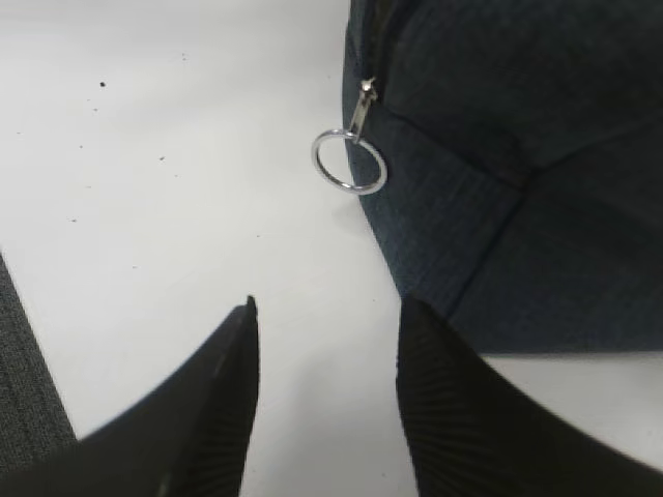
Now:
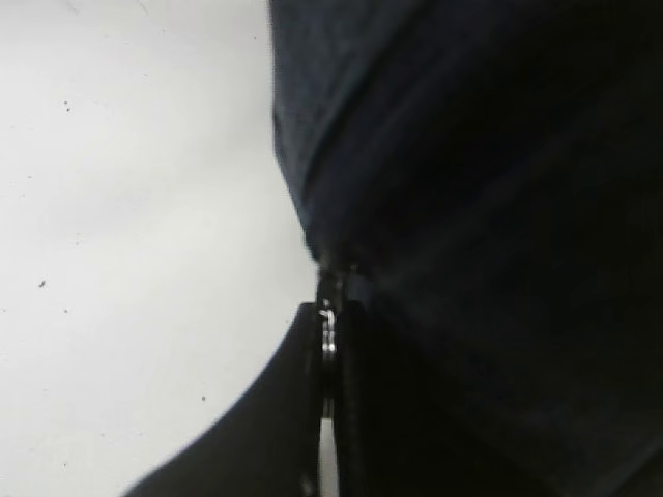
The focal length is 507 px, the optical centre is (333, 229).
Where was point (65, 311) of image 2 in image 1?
[173, 178]
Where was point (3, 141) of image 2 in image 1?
[138, 72]
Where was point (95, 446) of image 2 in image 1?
[185, 254]
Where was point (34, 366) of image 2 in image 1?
[151, 204]
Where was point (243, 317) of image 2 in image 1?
[285, 201]
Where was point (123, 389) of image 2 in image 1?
[205, 227]
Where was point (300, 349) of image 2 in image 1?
on the gripper
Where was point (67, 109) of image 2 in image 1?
[183, 59]
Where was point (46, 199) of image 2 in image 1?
[165, 112]
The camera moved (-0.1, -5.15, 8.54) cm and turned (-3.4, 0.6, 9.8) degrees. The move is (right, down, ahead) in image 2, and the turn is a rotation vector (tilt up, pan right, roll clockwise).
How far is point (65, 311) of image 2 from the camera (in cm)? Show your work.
Match in image 1: (173, 178)
Lens distortion: small
Corrected for the turn = (173, 178) rotated by (3.4, -0.6, -9.8) degrees = (157, 176)
Shift in y = 176 - 311 = -135 px
Pixels from centre = 176 - 229 = -53 px
Depth = (focal length · move down - pixels from centre · move ahead) / shift = (507 · (-5.15) - (-53) · 8.54) / (-135) = (-2611.05 - (-452.62)) / (-135) = -2158.43 / (-135) = 16.0 cm
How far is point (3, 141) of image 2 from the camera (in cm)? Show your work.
Match in image 1: (138, 72)
Lens distortion: small
Corrected for the turn = (138, 72) rotated by (3.4, -0.6, -9.8) degrees = (101, 75)
Shift in x = 101 - 3 = 98 px
Pixels from centre = 101 - 333 = -232 px
Depth = (focal length · move right - pixels from centre · move ahead) / shift = (507 · (-0.1) - (-232) · 8.54) / 98 = (-50.7 - (-1981.28)) / 98 = 1930.58 / 98 = 19.7 cm
